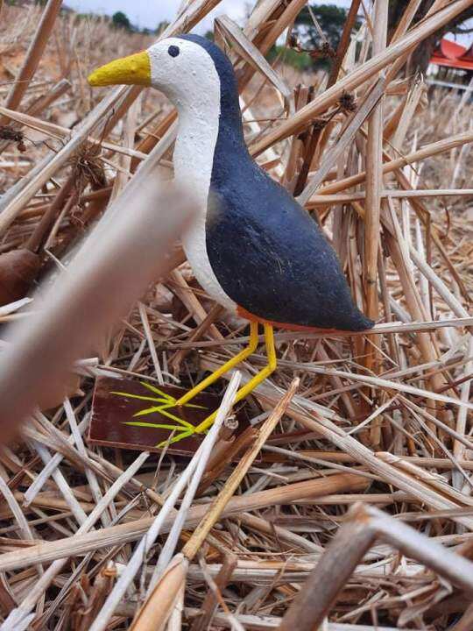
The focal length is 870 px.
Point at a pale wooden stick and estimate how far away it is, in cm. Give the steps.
Pixel: (194, 484)
Edge pixels: (148, 594), (237, 372)
Size in pixels = √((237 - 148)² + (594 - 372)²) = 239 px
Real size ≈ 13.1 cm
Depth = focal length · real size / size in pixels = 870 · 13.1 / 239 = 47.7 cm
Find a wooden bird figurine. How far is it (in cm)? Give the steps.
Pixel: (239, 210)
Edge pixels: (165, 38), (274, 368)
Size in pixels = √((274 - 165)² + (368 - 38)²) = 348 px
Real size ≈ 21.8 cm
Depth = focal length · real size / size in pixels = 870 · 21.8 / 348 = 54.5 cm
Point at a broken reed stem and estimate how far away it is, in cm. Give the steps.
Pixel: (238, 474)
Edge pixels: (186, 556), (298, 379)
Size in pixels = √((298 - 186)² + (556 - 379)²) = 209 px
Real size ≈ 11.4 cm
Depth = focal length · real size / size in pixels = 870 · 11.4 / 209 = 47.5 cm
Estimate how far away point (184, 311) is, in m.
0.703
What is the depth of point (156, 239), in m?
0.244
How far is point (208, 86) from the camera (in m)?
0.546
